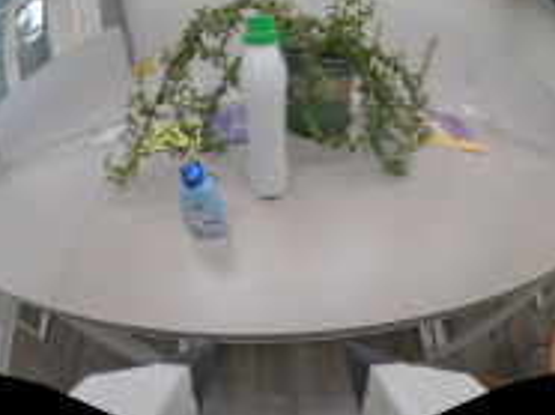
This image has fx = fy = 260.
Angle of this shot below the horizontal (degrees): 46
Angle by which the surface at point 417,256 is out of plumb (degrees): 90
